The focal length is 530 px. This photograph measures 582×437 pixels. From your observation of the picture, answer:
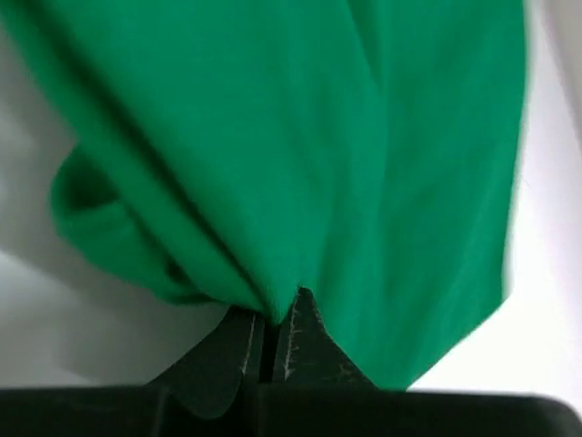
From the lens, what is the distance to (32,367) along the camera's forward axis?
15.4 cm

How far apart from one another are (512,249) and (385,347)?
167 mm

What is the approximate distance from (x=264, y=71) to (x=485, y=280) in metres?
0.204

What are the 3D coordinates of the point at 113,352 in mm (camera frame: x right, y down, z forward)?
(-56, 43, 167)

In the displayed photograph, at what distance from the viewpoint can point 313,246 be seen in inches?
7.06

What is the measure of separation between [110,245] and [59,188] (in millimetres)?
19

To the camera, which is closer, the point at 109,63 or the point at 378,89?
the point at 109,63

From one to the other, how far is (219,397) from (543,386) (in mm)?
432

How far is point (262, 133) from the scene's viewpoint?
16.3 centimetres

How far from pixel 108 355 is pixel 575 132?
368mm

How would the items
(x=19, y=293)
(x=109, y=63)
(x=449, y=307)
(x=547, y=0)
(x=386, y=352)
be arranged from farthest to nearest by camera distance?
(x=547, y=0) > (x=449, y=307) > (x=386, y=352) > (x=19, y=293) > (x=109, y=63)

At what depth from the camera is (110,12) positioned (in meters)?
0.126

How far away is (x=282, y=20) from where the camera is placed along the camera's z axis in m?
0.166

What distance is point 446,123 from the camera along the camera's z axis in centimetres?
24.9

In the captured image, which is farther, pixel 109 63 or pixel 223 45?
pixel 223 45

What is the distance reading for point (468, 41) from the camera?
0.264 m

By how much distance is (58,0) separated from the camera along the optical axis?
0.391ft

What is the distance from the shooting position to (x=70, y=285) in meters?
0.157

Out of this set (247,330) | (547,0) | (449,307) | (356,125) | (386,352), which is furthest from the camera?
(547,0)

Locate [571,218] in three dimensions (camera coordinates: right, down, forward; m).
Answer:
(0.221, 0.000, 0.409)

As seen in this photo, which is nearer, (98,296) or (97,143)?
(97,143)

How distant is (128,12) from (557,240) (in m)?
0.368

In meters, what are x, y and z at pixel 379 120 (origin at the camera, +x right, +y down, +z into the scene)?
(0.035, -0.038, 0.208)
